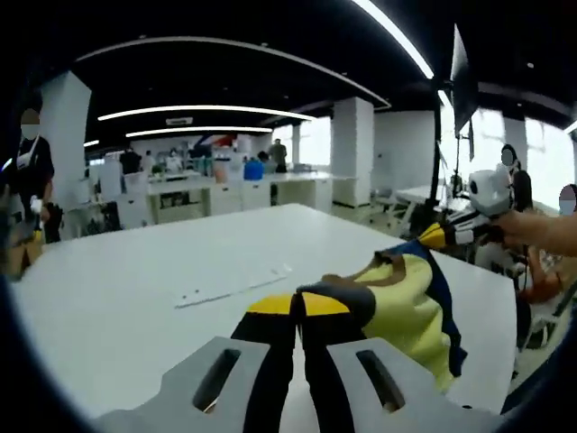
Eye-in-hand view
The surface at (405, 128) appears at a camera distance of 3.61 meters.
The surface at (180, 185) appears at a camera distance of 2.16 meters.
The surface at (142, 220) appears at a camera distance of 1.65 meters.
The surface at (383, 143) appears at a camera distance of 4.09 meters.
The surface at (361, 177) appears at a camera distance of 3.86 meters.
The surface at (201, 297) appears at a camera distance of 0.35 meters.
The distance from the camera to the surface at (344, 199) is 3.96 meters.
